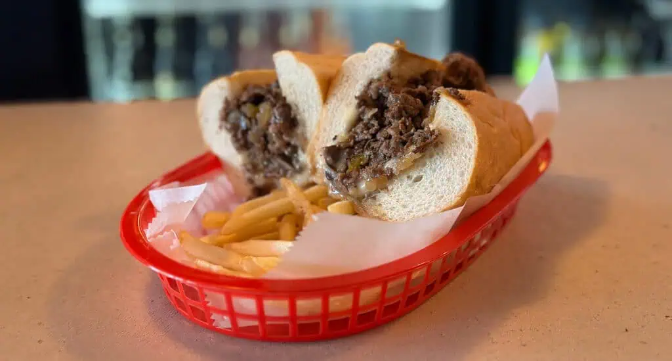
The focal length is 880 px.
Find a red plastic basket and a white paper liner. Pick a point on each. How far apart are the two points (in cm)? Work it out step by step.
Red plastic basket: pixel (321, 293), depth ≈ 41.0 cm
White paper liner: pixel (336, 231), depth ≈ 41.7 cm
Offset across the image ≈ 2.9 cm
Depth offset = 41.7 - 41.0 = 0.7 cm
Total distance = √(offset across the image² + depth offset²) = √(2.9² + 0.7²) = 3.0 cm
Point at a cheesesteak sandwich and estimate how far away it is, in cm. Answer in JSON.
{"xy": [415, 134], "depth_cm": 48.6}
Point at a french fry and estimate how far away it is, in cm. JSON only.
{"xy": [272, 211], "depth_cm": 49.6}
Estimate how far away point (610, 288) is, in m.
0.473
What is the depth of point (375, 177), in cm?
49.5
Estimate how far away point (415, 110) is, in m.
0.499
